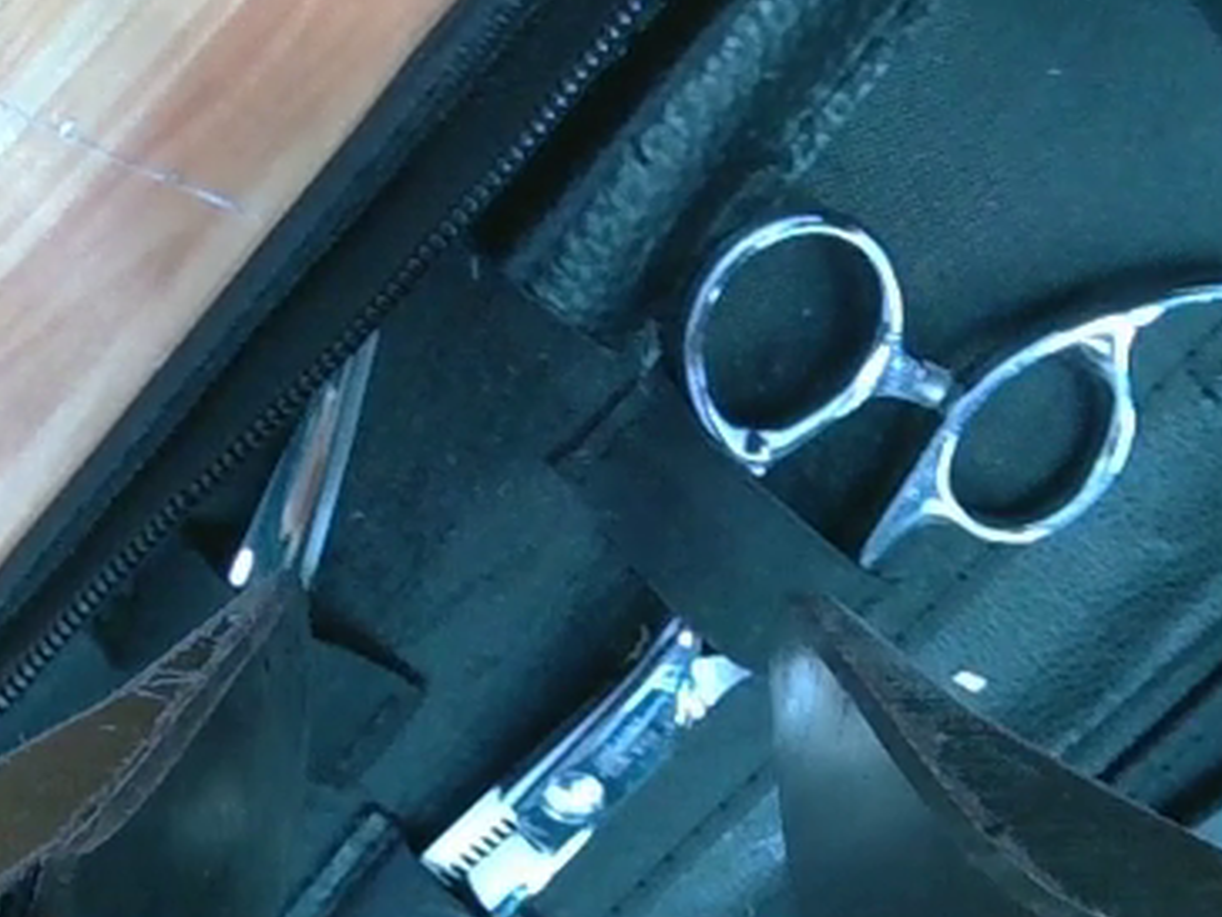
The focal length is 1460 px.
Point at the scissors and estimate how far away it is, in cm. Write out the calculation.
Location: (898, 377)
Edge pixels: (686, 367), (1137, 435)
Size in pixels = √((1137 − 686)² + (435 − 367)²) = 456 px
True size ≈ 5.4 cm
Distance from the camera = focal length × true size / size in pixels = 1460 × 5.4 / 456 = 17.3 cm
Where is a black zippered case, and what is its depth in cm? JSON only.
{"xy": [790, 25], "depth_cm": 14.6}
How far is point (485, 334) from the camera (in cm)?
15.8
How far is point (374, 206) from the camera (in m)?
0.153
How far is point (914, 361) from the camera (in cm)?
16.2
